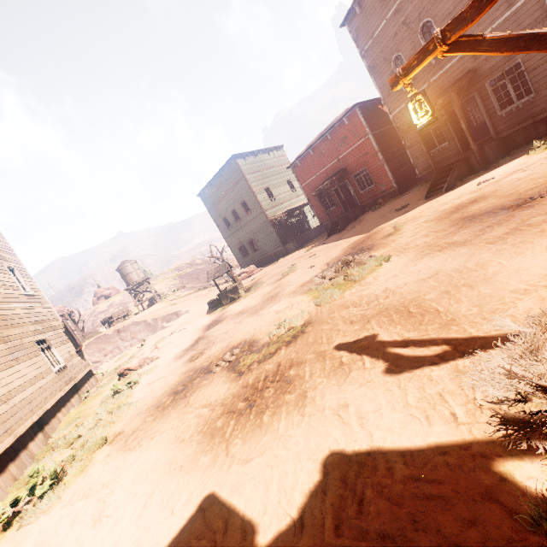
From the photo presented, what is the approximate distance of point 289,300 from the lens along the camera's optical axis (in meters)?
9.20

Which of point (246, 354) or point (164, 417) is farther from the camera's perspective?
point (246, 354)

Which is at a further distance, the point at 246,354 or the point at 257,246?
the point at 257,246

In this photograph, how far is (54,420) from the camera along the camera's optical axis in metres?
9.57

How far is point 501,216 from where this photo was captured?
6.20m

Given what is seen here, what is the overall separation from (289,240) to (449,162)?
1639 cm

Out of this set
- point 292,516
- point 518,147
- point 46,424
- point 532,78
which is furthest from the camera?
point 518,147

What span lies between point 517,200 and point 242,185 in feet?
79.4

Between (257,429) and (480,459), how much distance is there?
2.54 meters

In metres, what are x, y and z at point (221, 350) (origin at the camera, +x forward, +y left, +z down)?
(8.12, 1.53, 2.30)

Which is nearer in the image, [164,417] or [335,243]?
[164,417]

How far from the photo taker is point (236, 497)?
2.80 m

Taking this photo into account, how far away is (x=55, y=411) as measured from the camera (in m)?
9.99

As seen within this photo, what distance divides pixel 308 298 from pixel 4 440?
871 centimetres

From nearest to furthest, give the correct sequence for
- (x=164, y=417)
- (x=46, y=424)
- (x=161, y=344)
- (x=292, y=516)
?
(x=292, y=516) < (x=164, y=417) < (x=46, y=424) < (x=161, y=344)

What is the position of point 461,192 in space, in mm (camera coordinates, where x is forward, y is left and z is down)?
(10617, -7283, -3135)

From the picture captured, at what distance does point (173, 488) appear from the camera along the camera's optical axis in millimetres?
3461

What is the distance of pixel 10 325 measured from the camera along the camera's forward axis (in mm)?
10336

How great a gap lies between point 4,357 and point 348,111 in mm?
21916

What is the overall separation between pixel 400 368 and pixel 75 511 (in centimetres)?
527

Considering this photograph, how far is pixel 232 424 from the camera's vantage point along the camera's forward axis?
13.5ft

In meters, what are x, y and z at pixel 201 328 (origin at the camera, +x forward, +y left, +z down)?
(13.70, 3.62, 2.76)

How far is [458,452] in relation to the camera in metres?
2.09
